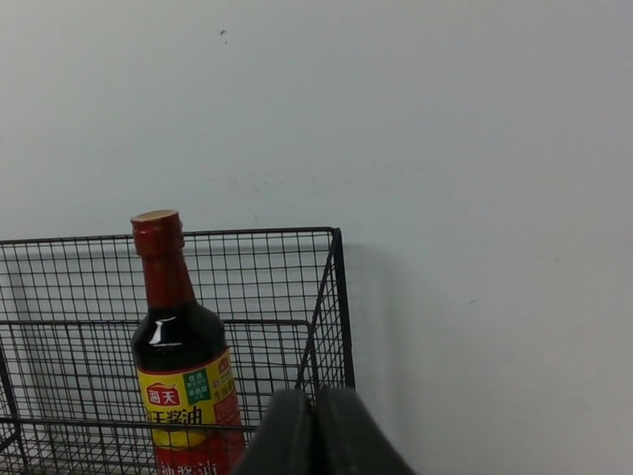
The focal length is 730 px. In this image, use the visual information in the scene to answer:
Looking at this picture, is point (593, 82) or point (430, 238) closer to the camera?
point (593, 82)

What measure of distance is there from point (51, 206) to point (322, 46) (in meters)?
0.30

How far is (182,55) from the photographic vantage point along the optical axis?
1.974 feet

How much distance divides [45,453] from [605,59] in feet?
2.16

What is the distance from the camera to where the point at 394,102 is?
574 mm

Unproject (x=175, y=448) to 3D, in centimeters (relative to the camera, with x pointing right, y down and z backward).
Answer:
(-9.7, 14.5, -49.7)

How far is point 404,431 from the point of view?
666mm

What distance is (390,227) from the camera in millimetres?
606

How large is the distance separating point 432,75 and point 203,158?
204mm

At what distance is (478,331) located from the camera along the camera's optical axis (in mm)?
617

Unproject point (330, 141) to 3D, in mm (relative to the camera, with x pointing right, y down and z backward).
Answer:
(11, -78, -595)

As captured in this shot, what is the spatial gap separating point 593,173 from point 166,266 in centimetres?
32.2

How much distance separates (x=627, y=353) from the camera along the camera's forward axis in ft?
1.94

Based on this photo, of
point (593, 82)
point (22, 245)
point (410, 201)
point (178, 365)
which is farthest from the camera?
point (22, 245)

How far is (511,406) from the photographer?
63.2cm

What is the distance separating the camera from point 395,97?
57.2 centimetres

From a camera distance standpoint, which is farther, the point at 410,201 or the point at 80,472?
the point at 80,472

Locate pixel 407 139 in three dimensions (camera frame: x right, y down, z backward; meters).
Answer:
(0.072, -0.077, -0.580)

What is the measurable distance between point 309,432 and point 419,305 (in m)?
0.53

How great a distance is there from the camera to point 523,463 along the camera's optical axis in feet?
2.12

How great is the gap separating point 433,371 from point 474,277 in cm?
9.6

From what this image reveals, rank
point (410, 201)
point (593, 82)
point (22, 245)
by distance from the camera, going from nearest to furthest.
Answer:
1. point (593, 82)
2. point (410, 201)
3. point (22, 245)

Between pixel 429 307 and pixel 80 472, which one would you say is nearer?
pixel 429 307
